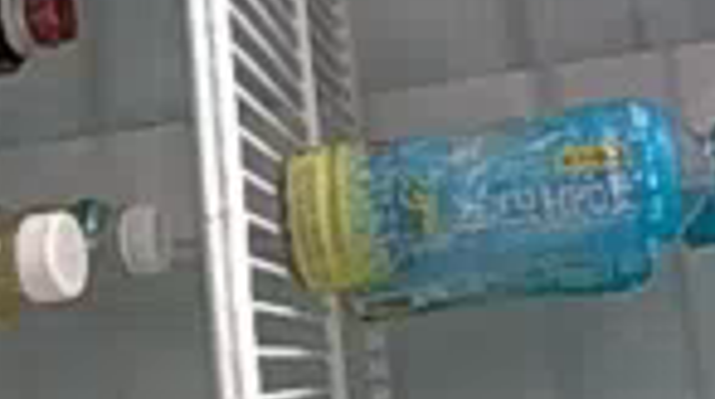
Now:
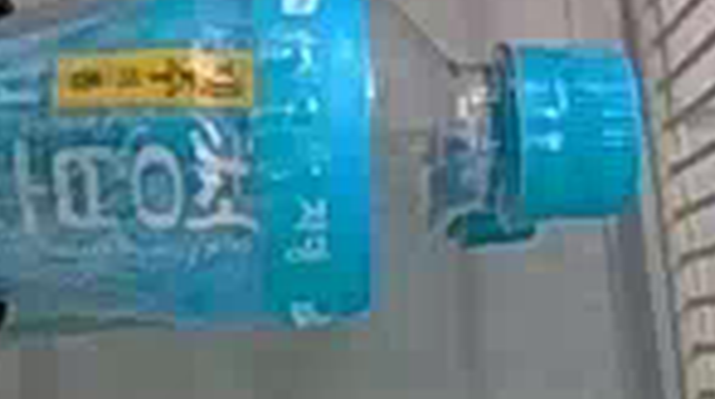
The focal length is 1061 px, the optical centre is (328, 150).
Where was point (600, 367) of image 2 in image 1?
out of view
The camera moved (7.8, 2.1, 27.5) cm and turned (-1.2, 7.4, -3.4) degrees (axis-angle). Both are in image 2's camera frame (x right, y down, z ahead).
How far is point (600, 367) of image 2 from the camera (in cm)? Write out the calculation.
Match in image 1: out of view, so can't triangulate
Depth ≈ 42.6 cm
